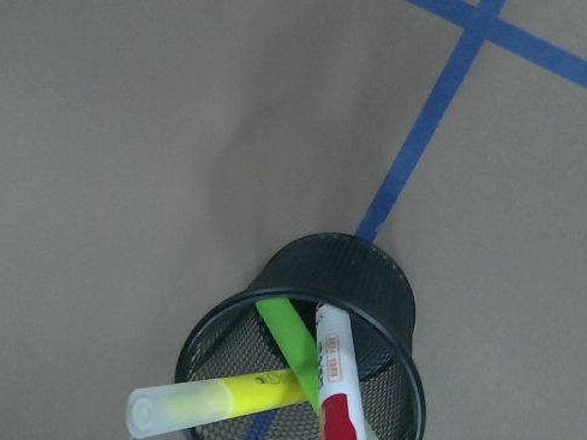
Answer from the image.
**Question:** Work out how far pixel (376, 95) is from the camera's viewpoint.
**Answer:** 26 centimetres.

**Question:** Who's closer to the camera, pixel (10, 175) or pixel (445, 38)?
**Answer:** Pixel (445, 38).

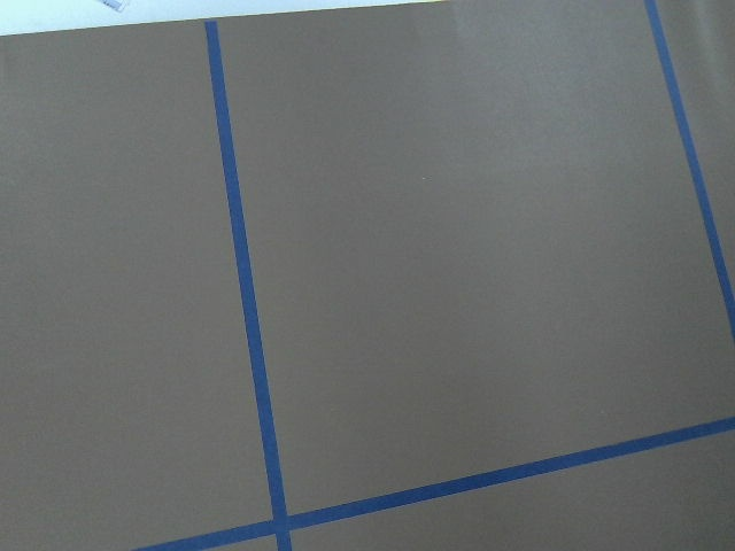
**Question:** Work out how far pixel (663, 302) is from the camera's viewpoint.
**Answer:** 46 centimetres.

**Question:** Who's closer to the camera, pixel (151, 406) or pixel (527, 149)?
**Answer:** Pixel (151, 406).

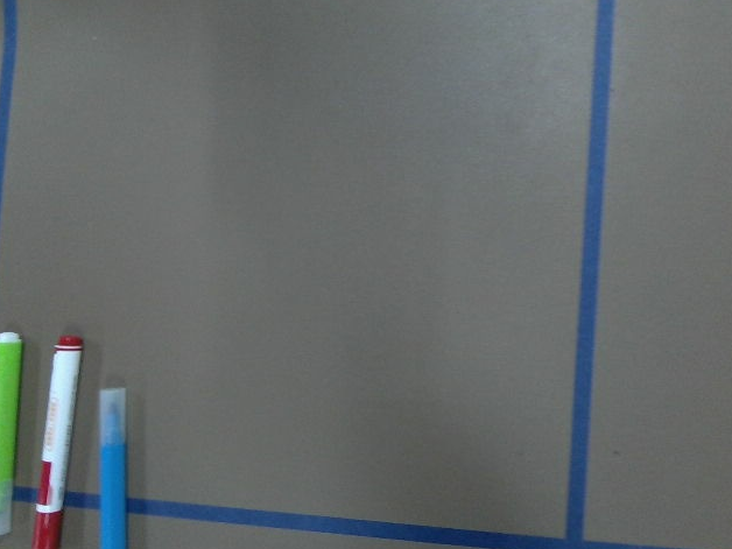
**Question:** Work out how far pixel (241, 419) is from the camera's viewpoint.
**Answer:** 35 centimetres.

